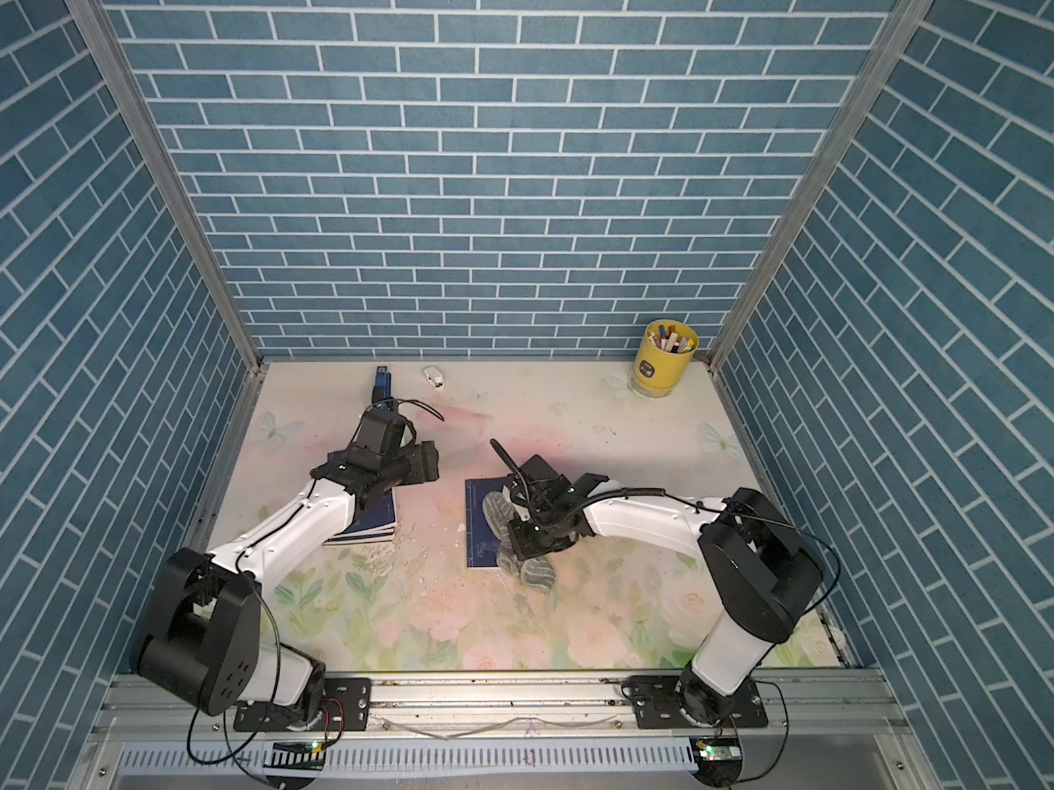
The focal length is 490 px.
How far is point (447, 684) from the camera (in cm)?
78.4
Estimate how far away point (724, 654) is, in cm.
59.1
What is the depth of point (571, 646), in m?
0.812
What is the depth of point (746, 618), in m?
0.495
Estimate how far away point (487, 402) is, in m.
1.150
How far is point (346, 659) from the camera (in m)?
0.799
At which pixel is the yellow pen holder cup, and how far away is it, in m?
(662, 364), 1.087 m
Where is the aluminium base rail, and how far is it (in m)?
(478, 733), 0.733 m
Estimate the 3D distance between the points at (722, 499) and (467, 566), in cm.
49.6
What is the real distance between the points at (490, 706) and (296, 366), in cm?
87.3
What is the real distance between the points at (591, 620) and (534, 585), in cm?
11.5
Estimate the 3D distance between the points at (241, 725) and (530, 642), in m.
0.462
